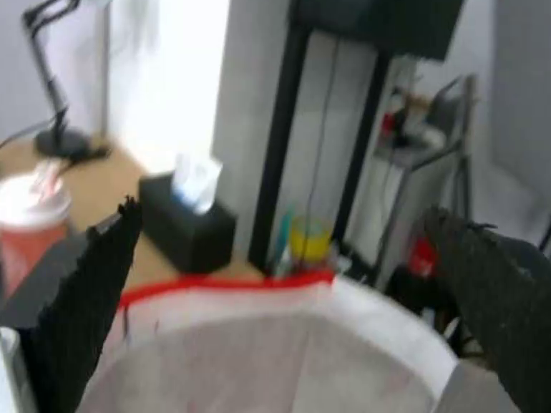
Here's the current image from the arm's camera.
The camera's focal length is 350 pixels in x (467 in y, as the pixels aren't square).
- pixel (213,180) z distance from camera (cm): 70.5
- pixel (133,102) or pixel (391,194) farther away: pixel (391,194)
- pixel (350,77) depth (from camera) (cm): 113.7
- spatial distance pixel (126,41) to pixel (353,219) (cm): 119.9
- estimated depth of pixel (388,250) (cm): 186.7
